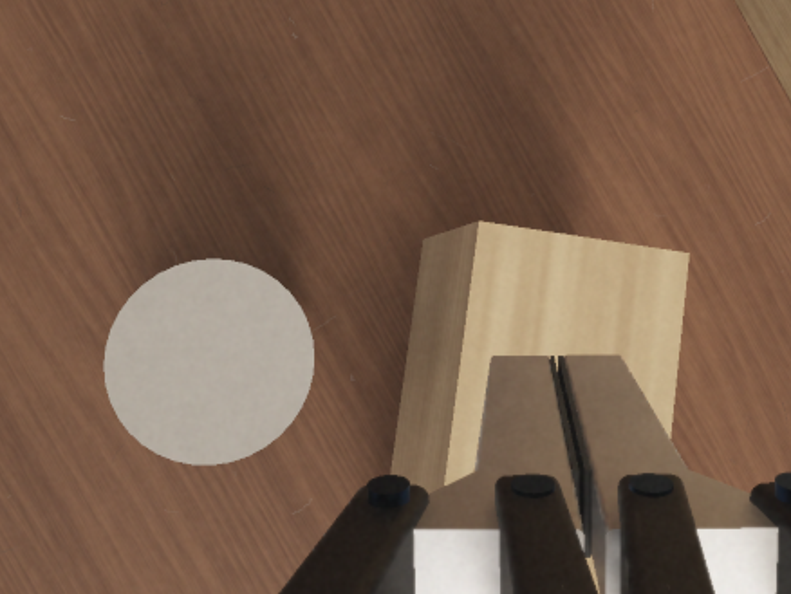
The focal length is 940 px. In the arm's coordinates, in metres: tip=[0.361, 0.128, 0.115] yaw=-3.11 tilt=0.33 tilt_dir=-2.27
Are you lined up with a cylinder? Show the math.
Cylinder: pixel (208, 361)
Spot straight below the gripper: (471, 357)
Gap right in the image ≈ -0.059 m
Gap up in the image ≈ -0.001 m
Image right, in the arm's axes = (cos(yaw), sin(yaw)) = (cos(-3.11), sin(-3.11)) = (-1.000, -0.032)
Image up, in the arm's axes = (-sin(yaw), cos(yaw)) = (0.032, -1.000)
Move = gap right × image right + gap up × image up = -0.059 × (-1.000, -0.032) + (-0.001) × (0.032, -1.000) = (0.059, 0.003) m
Target = tip + move = (0.361, 0.128) + (0.059, 0.003) = (0.420, 0.131) m
Length of the move = √(0.059² + 0.003²) = 0.059 m
Lined up (within 0.02 m)? 0.059 ≥ 0.02, so no
